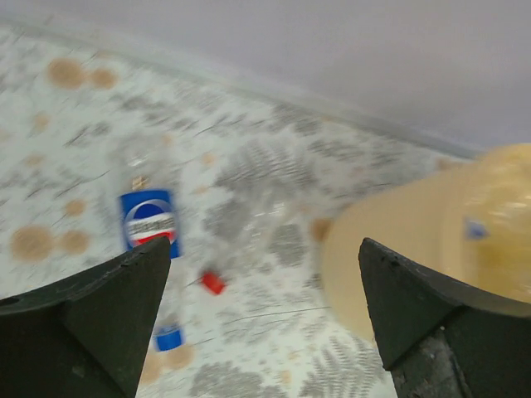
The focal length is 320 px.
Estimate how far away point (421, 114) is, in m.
0.538
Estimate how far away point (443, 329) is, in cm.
7.7
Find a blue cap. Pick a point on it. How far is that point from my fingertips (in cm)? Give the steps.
Where the fingertips would meet: pixel (262, 244), depth ≈ 14.9 cm
Blue cap: pixel (168, 339), depth ≈ 33.4 cm
Ahead = object depth - fingertip depth = 33.4 - 14.9 = 18.5 cm
Right of the fingertips ≈ -10.0 cm
Down from the fingertips ≈ 12.4 cm
Distance = sqrt(ahead^2 + right^2 + down^2) = sqrt(18.5^2 + (-10.0)^2 + 12.4^2) = 24.4 cm
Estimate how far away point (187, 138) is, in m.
0.426
